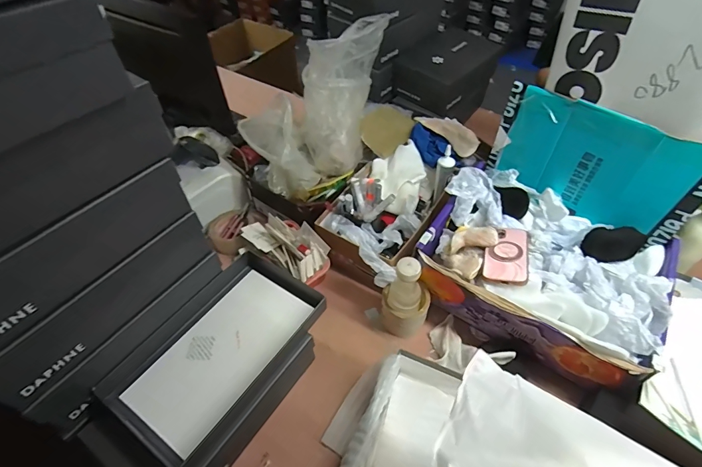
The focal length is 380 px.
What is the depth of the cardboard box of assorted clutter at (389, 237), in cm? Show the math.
Edges: (415, 147), (332, 248)
Physical span ≈ 28.7 cm
Span in the image = √((415 - 332)² + (248 - 147)²) = 131 px
Depth = focal length · physical span / span in the image = 380 · 28.7 / 131 = 83.3 cm
